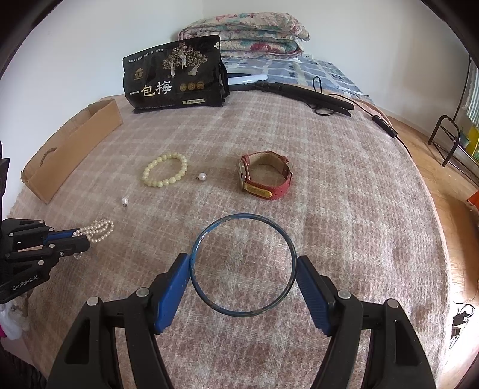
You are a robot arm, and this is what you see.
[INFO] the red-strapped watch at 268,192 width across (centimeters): 5.6
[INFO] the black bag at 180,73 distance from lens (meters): 0.277
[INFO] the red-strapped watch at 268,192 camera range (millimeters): 167
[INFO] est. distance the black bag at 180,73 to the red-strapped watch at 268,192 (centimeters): 30.9
